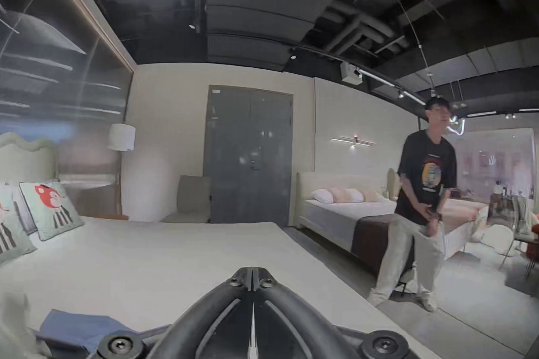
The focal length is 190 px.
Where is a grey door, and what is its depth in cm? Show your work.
Pixel: (249, 155)
Endpoints: (203, 153), (292, 158)
Span in pixels = √((292 − 203)² + (158 − 153)²) = 89 px
Real span ≈ 145.3 cm
Depth = focal length × real span ÷ span in pixels = 190 × 145.3 ÷ 89 = 310.2 cm
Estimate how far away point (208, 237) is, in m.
1.048
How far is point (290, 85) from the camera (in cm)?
300.7
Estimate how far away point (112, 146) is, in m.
1.786
